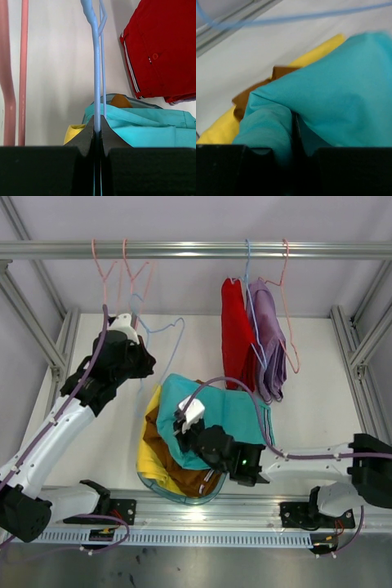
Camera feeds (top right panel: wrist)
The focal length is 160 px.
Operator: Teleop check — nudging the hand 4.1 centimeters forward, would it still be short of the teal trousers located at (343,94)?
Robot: no
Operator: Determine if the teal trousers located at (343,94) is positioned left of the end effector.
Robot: no
